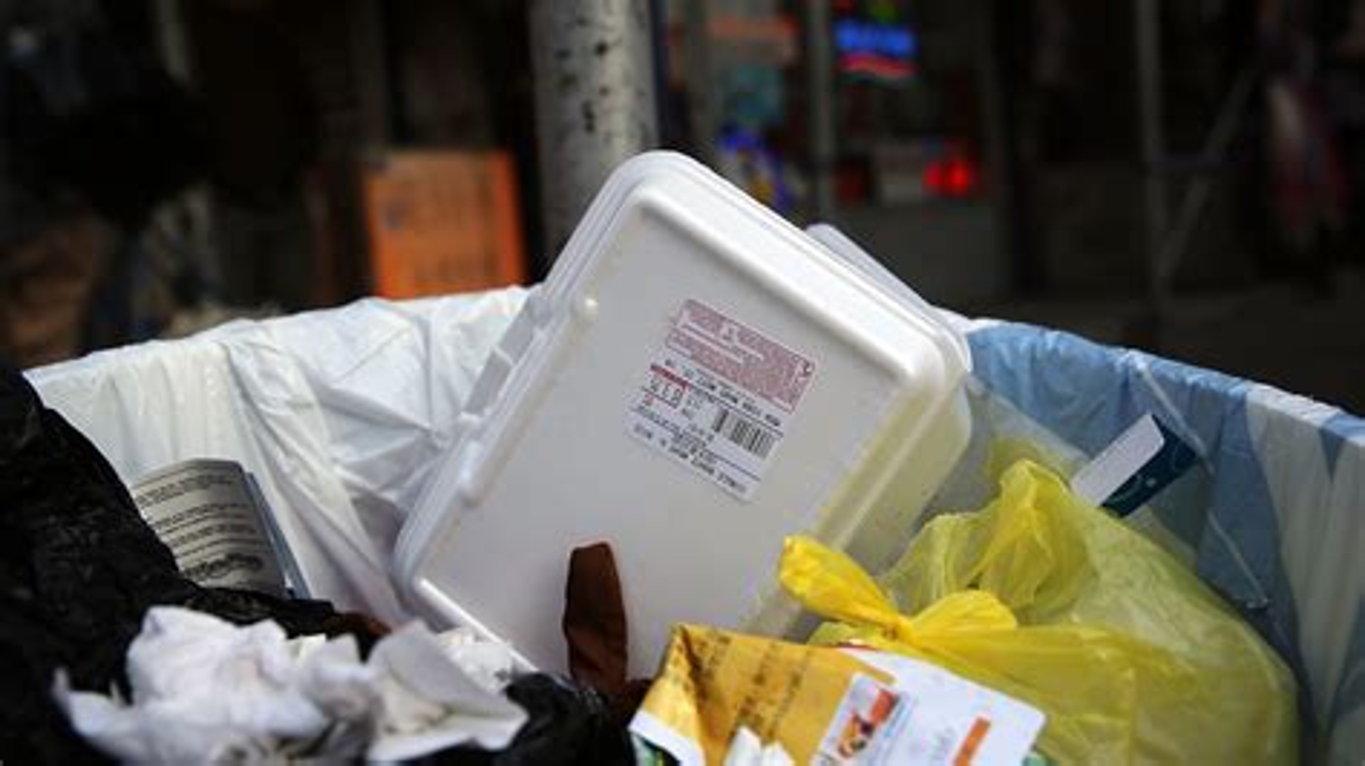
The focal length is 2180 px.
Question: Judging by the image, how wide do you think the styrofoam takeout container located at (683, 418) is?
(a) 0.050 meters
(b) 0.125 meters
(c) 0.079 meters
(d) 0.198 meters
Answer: d

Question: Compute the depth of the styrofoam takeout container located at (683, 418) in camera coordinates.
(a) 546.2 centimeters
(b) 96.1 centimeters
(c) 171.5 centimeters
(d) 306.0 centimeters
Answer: b

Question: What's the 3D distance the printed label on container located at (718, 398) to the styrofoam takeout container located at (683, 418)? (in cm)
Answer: 1.9 centimeters.

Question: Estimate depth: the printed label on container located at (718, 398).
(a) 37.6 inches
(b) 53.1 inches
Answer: a

